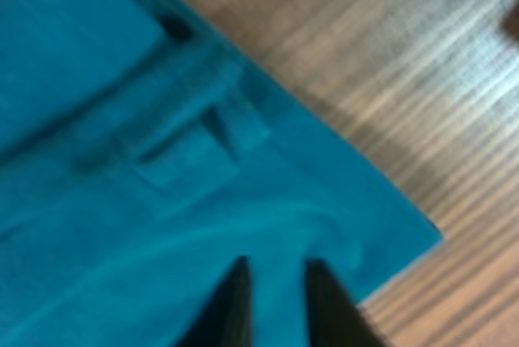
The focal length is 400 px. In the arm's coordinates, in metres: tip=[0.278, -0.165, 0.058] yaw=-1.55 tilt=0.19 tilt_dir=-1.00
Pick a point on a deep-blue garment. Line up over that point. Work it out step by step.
Deep-blue garment: pixel (112, 163)
Going straight down, the gripper lands at: (259, 162)
Gap right in the image ≈ -0.053 m
Gap up in the image ≈ 0.003 m
Image right, in the arm's axes = (cos(yaw), sin(yaw)) = (cos(-1.55), sin(-1.55)) = (0.021, -1.000)
Image up, in the arm's axes = (-sin(yaw), cos(yaw)) = (1.000, 0.021)
Move = gap right × image right + gap up × image up = -0.053 × (0.021, -1.000) + 0.003 × (1.000, 0.021) = (0.002, 0.053) m
Goal = tip + move = (0.278, -0.165) + (0.002, 0.053) = (0.280, -0.112) m
Length of the move = √(0.002² + 0.053²) = 0.053 m
Lined up before moving (within 0.02 m)? 0.053 ≥ 0.02, so no
